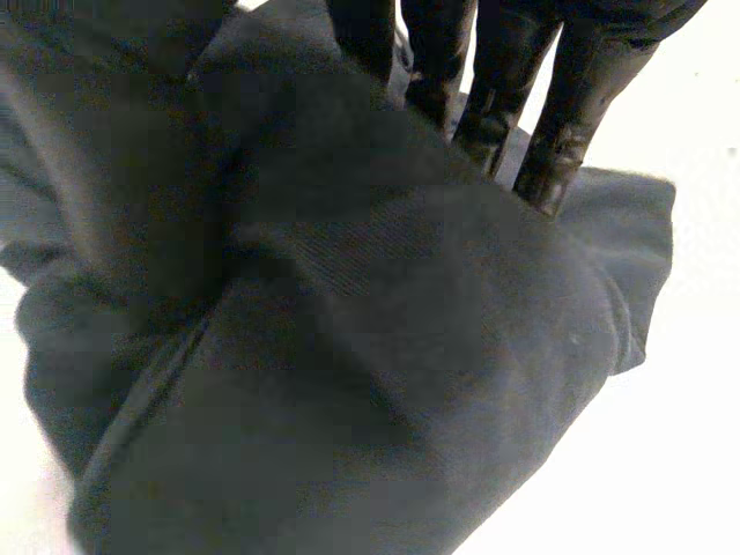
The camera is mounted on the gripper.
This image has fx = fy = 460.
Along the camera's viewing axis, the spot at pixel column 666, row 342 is twelve inches out.
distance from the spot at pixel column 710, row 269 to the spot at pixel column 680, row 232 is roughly two inches
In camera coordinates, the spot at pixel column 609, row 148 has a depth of twenty-two inches.
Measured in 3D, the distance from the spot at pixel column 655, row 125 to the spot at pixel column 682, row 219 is four inches.
